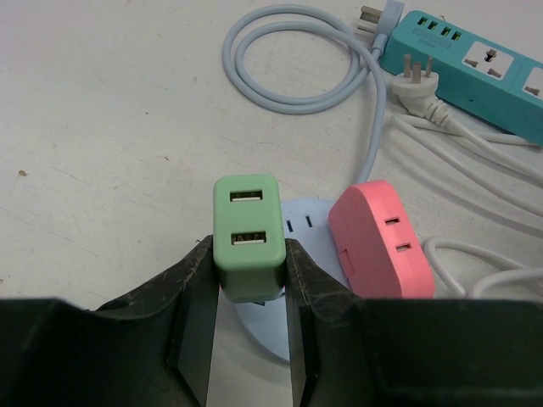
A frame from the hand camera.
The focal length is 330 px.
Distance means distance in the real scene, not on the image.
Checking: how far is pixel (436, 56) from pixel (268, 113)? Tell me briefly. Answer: Around 0.144 metres, point to point.
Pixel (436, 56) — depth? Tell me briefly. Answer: 0.269 metres, roughly.
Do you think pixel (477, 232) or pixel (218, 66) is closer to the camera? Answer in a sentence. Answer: Pixel (477, 232) is closest.
